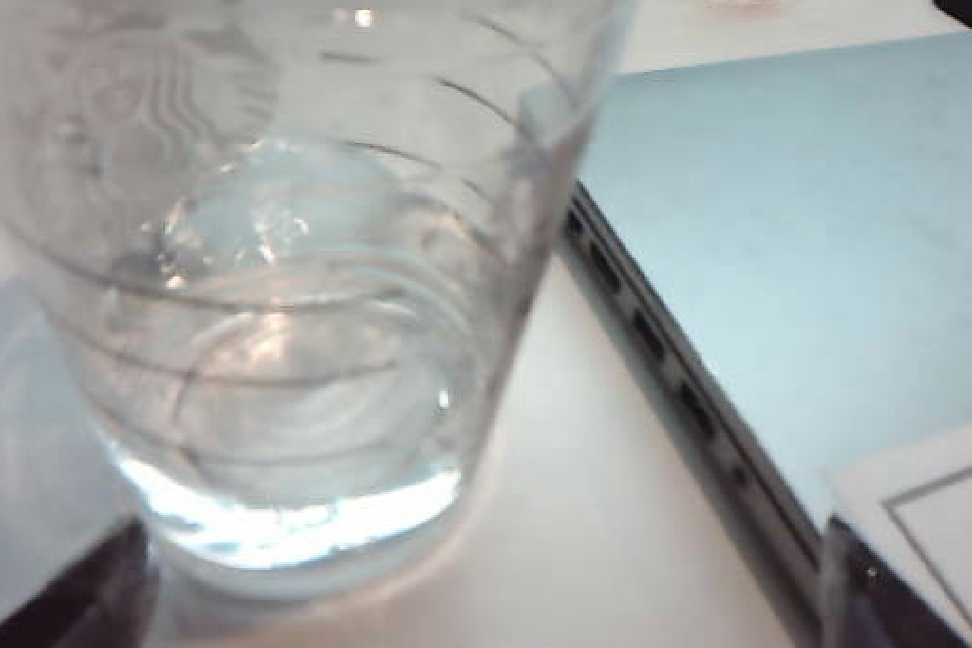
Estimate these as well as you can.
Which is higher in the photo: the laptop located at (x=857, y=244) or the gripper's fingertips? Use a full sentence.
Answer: The laptop located at (x=857, y=244) is higher in the photo.
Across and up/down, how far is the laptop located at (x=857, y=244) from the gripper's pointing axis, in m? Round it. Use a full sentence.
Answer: The in-plane displacement from the gripper axis to the laptop located at (x=857, y=244) amounts to 0.08 m to the right and 0.03 m down.
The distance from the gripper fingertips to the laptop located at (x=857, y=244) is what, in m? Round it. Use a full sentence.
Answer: The gap from the gripper tips to the laptop located at (x=857, y=244) is around 0.14 m.
